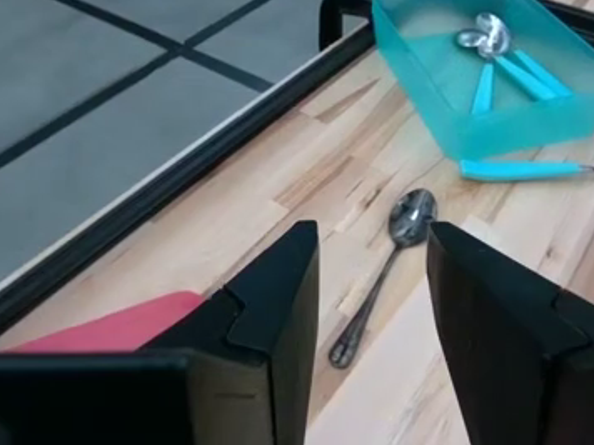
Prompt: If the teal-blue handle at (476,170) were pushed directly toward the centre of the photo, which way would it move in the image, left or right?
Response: left

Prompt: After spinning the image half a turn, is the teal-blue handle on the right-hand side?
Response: no

